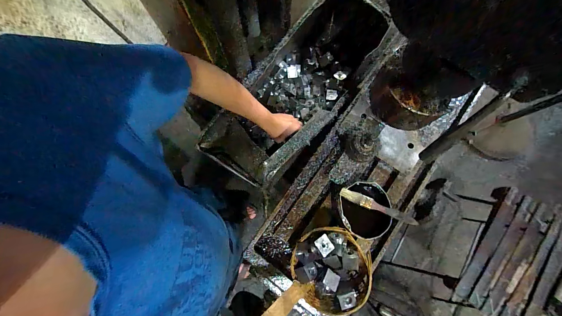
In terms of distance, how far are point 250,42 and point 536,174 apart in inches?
71.33

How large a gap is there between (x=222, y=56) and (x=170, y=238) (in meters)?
0.400

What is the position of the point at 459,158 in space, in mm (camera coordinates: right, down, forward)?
(1069, 4, 1417)

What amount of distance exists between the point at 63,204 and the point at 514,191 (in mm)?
1141

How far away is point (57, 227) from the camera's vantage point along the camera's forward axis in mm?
167

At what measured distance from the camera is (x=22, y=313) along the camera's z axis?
0.472 feet

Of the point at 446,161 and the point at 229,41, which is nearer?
the point at 229,41

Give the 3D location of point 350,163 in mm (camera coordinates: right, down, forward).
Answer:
(144, 11, 489)

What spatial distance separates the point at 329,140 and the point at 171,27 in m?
0.409

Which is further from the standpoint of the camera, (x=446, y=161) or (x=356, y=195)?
(x=446, y=161)

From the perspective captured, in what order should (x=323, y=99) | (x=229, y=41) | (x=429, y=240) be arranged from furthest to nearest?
(x=429, y=240), (x=323, y=99), (x=229, y=41)

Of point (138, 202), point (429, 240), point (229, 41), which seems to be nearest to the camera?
point (138, 202)

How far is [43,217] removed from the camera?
163 mm

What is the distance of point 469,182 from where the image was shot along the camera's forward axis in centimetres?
143.5

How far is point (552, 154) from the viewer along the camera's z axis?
1.438 meters

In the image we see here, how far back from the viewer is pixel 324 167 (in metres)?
0.531

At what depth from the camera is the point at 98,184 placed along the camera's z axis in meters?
0.204

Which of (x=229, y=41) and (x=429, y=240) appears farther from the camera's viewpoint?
(x=429, y=240)

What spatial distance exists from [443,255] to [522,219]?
66.8 cm

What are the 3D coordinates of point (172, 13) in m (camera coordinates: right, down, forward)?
(-0.209, -0.277, 0.455)

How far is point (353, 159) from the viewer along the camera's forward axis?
483mm

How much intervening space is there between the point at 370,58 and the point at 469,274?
2.476 feet

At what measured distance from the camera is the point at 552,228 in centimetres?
76.4
